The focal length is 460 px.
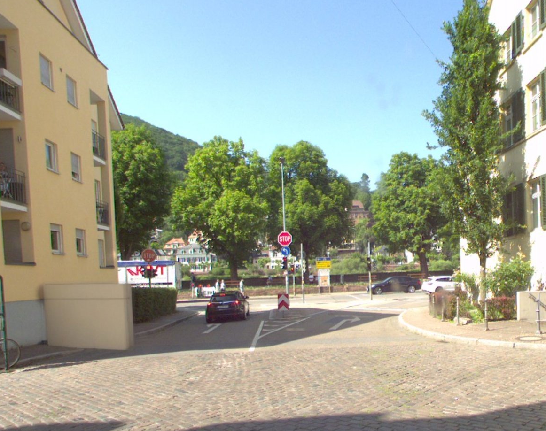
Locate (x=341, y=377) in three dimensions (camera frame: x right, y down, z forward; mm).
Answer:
(1121, 2572, 7001)

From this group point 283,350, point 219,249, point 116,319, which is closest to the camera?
point 283,350

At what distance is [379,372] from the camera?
7.36 meters

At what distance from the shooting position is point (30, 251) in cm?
1569

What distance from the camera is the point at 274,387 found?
671cm

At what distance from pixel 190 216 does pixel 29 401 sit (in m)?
40.0

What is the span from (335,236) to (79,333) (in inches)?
1340

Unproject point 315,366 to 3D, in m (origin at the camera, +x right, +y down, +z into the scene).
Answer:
(0.81, 2.79, 8.26)

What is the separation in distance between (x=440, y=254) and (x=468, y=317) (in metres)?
36.9

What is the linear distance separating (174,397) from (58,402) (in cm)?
177

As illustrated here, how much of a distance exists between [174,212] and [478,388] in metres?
42.9

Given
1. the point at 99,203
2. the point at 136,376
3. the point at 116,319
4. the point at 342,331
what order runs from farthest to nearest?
the point at 99,203, the point at 116,319, the point at 342,331, the point at 136,376

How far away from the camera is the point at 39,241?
16.1m

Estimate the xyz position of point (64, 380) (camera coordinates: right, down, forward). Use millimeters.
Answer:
(-3707, 2990, 8641)

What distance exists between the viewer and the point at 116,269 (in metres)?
21.6

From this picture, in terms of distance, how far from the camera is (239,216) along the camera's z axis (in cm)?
4520

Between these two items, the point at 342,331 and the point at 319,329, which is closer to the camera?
the point at 342,331

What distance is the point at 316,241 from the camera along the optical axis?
47.6 metres

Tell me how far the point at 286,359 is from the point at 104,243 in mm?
16845

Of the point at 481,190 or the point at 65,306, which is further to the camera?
the point at 65,306

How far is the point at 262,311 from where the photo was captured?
25942 millimetres

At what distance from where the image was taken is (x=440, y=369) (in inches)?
280

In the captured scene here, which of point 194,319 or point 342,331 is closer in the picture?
point 342,331
